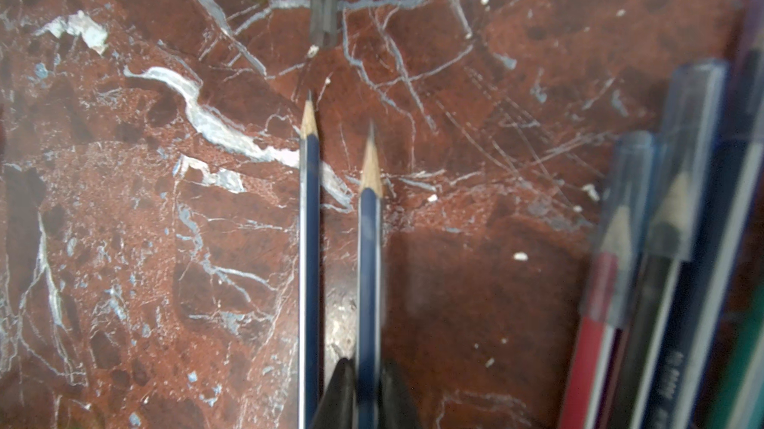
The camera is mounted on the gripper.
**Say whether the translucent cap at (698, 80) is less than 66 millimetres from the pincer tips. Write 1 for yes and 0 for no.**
0

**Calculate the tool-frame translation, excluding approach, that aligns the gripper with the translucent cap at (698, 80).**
82 millimetres right, 82 millimetres up.

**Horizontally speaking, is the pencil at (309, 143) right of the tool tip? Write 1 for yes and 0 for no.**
0

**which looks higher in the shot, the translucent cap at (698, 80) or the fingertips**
The translucent cap at (698, 80).

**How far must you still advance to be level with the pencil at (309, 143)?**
37 millimetres.

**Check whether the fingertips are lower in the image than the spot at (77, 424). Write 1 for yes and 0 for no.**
0.

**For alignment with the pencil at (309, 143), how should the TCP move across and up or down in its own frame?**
20 millimetres left, 61 millimetres up.

